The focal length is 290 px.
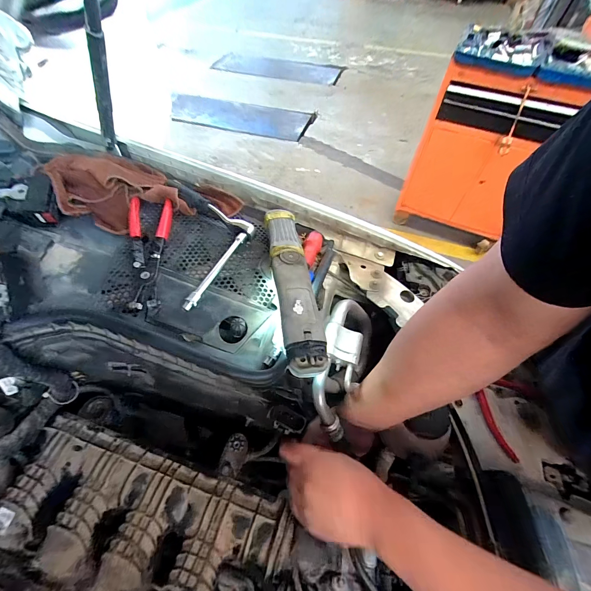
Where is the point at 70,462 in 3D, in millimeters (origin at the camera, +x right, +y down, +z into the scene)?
(-338, 251, 439)

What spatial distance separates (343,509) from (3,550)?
1.494ft

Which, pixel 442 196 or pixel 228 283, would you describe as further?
pixel 442 196

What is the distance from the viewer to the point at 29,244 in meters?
0.408

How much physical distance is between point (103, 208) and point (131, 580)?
522 millimetres

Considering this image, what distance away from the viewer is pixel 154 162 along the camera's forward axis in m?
0.655

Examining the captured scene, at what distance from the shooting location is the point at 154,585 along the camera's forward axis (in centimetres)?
40.3

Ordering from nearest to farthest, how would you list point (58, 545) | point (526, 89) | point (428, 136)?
point (58, 545) < point (526, 89) < point (428, 136)

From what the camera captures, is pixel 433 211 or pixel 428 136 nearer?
pixel 428 136

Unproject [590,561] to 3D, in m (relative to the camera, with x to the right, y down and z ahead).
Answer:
(0.366, 0.330, 0.363)

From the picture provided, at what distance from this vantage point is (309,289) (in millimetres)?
416

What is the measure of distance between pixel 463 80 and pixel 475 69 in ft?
0.158

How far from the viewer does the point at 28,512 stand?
1.333ft

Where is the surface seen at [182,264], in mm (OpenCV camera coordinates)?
(-178, -49, 460)

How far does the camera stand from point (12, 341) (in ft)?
1.204

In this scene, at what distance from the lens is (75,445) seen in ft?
1.482

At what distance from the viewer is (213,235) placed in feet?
1.685

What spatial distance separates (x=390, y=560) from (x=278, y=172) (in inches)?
90.29

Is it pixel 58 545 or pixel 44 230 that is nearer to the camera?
pixel 58 545

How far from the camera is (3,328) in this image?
0.343m

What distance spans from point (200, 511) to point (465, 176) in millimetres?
1682

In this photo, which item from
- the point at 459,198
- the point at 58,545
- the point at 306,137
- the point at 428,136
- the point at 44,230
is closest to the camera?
the point at 58,545

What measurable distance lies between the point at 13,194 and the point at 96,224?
10.8cm
